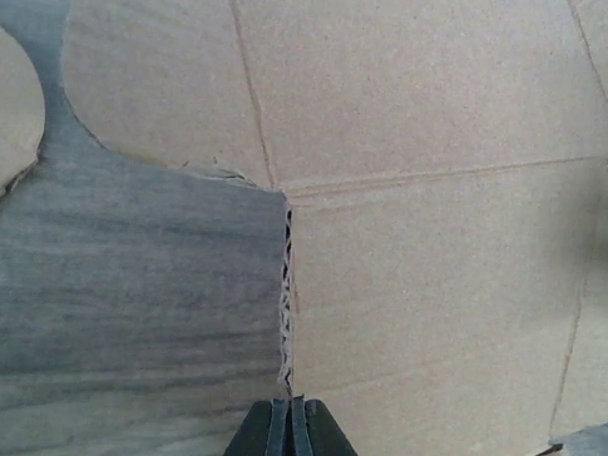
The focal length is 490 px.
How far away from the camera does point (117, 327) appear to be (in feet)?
0.641

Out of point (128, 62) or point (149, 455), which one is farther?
point (149, 455)

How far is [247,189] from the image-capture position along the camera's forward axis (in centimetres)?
24.6

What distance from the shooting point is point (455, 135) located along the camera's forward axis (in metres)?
0.119

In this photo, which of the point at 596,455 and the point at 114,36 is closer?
the point at 114,36

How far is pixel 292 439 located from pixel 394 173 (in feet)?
0.200

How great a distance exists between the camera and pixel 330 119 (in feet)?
0.349

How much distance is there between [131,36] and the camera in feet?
0.293

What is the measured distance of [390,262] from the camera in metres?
0.114

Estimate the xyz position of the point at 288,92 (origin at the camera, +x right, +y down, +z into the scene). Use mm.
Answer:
(-3, -28, 103)

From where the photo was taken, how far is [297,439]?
0.075 metres

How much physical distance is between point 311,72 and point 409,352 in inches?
2.77

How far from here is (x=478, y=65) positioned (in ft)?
0.408

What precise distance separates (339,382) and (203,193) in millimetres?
145

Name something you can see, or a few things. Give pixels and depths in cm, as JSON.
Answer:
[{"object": "box", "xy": [431, 197], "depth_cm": 11.6}]

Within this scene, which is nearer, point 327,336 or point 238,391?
point 327,336

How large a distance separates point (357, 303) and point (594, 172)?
0.249 ft

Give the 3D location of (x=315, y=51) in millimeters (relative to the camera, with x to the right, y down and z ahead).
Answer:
(2, -38, 107)
